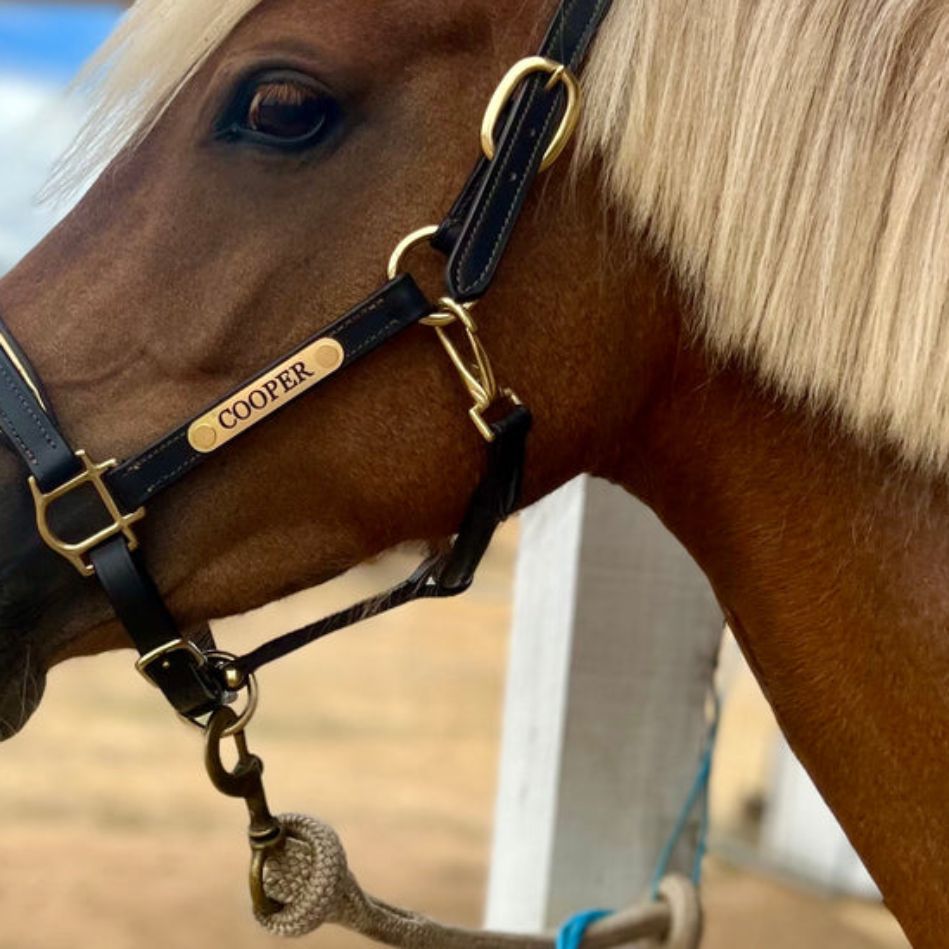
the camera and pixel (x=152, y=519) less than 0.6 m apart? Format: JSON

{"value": false}

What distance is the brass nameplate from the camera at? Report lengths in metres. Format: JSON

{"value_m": 1.27}

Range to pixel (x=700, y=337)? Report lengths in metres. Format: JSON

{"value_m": 1.26}

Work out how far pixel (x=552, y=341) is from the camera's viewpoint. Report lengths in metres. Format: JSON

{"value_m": 1.28}

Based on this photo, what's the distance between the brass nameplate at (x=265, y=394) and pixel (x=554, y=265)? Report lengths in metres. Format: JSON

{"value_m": 0.16}

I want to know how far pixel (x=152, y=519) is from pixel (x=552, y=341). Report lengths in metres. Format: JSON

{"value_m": 0.22}

